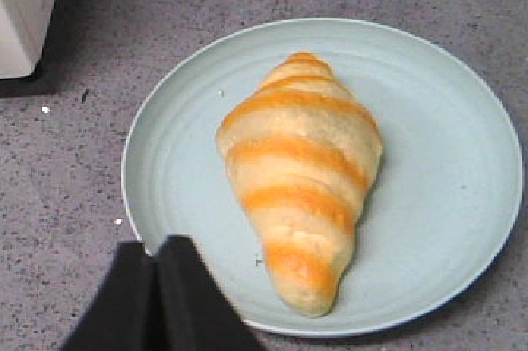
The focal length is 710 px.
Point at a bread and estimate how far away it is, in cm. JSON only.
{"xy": [300, 179], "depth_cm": 34.3}
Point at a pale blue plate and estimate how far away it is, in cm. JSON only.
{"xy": [451, 204], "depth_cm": 36.1}
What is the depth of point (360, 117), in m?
0.364
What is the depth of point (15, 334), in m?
0.364
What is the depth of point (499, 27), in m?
0.437
